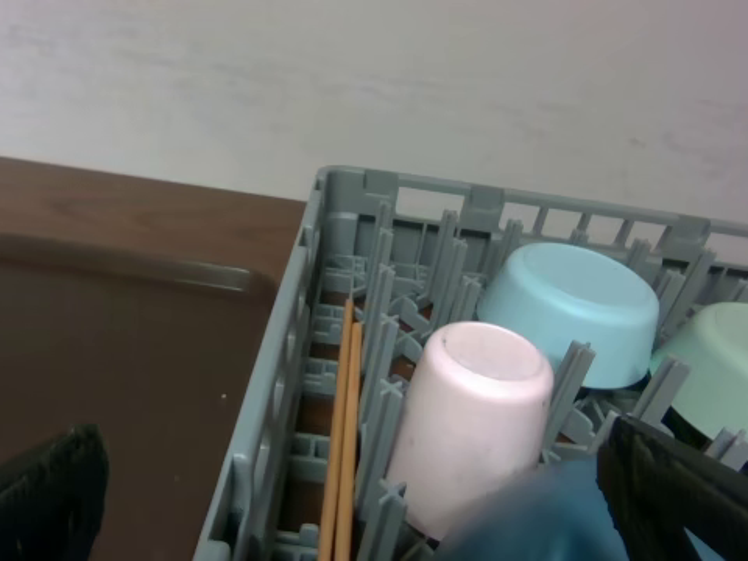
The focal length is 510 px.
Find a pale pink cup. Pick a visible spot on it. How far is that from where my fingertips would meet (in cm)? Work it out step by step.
Where the fingertips would meet: at (343, 464), depth ≈ 9.5 cm
Pale pink cup: at (468, 443), depth ≈ 21.0 cm
Ahead = object depth - fingertip depth = 21.0 - 9.5 = 11.5 cm
Right of the fingertips ≈ 5.2 cm
Down from the fingertips ≈ 3.4 cm
Straight-line distance = √(ahead² + right² + down²) = √(11.5² + 5.2² + 3.4²) = 13.1 cm
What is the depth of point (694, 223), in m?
0.445
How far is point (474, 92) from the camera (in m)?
0.549
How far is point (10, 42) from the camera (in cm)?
56.0
